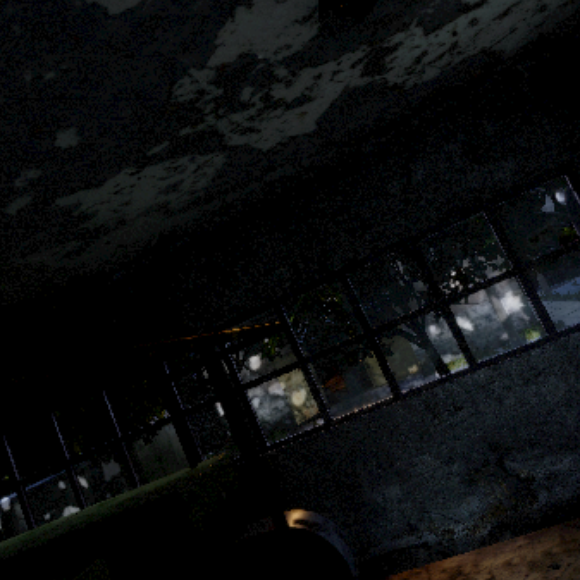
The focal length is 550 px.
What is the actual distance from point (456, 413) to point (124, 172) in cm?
656

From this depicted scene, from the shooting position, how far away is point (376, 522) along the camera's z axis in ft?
31.8

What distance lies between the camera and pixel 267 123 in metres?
7.11

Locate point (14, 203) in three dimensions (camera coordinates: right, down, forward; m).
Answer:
(-3.22, -1.00, 6.07)

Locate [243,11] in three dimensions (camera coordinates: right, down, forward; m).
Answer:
(-0.43, -2.40, 4.66)

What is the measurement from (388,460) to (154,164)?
249 inches

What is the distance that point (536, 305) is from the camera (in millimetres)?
9311

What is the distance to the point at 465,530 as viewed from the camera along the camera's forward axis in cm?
942

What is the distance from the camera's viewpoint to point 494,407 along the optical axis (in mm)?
9362

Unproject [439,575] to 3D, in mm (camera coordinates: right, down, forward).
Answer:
(2273, 4469, 9006)

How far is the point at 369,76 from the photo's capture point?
7.16 meters

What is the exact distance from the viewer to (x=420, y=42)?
688 cm

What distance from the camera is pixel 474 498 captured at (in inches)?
370

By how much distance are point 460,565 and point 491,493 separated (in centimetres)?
123

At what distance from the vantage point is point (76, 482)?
35.9 ft
